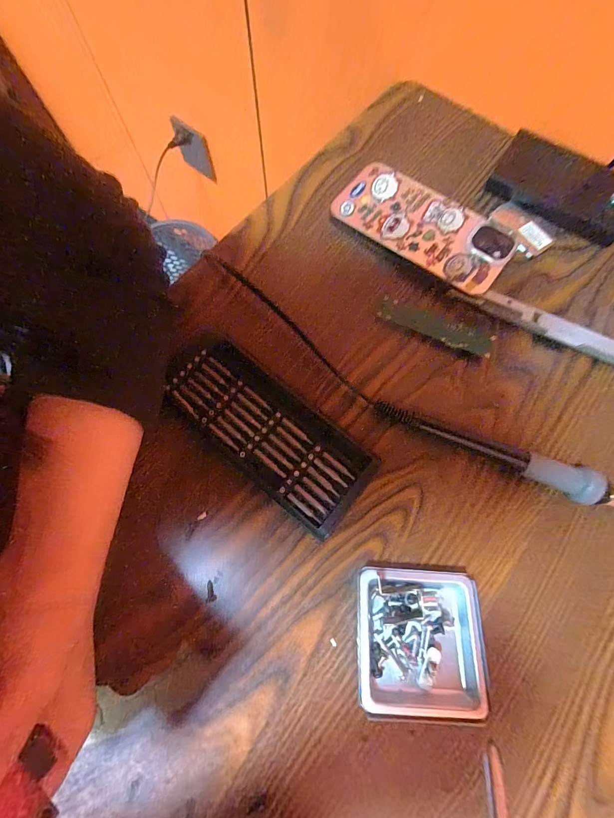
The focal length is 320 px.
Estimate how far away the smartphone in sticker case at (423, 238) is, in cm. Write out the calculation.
Edges: (349, 183), (502, 270)
True size: about 14.0 cm
Apparent size = sqrt((502 - 349)^2 + (270 - 183)^2) = 176 px
Depth = focal length * true size / apparent size = 320 * 14.0 / 176 = 25.5 cm
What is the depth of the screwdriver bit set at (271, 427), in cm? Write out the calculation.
Edges: (172, 361), (351, 504)
True size: about 15.6 cm
Apparent size = sqrt((351 - 172)^2 + (504 - 361)^2) = 229 px
Depth = focal length * true size / apparent size = 320 * 15.6 / 229 = 21.8 cm
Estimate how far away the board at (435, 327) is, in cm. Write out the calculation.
Edges: (380, 304), (491, 349)
True size: about 9.0 cm
Apparent size = sqrt((491 - 380)^2 + (349 - 304)^2) = 120 px
Depth = focal length * true size / apparent size = 320 * 9.0 / 120 = 24.0 cm
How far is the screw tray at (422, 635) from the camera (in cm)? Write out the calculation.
Edges: (422, 568), (422, 719)
True size: about 8.8 cm
Apparent size = 719 - 568 = 151 px
Depth = focal length * true size / apparent size = 320 * 8.8 / 151 = 18.6 cm
